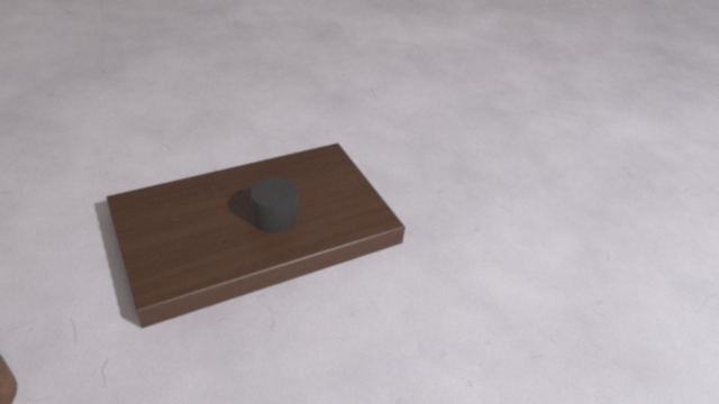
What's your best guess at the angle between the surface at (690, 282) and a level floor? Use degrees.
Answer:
0
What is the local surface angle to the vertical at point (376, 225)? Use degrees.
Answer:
90
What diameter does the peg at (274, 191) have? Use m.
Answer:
0.021
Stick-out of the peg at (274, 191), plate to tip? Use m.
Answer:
0.016
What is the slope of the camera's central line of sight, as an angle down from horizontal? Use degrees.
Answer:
41
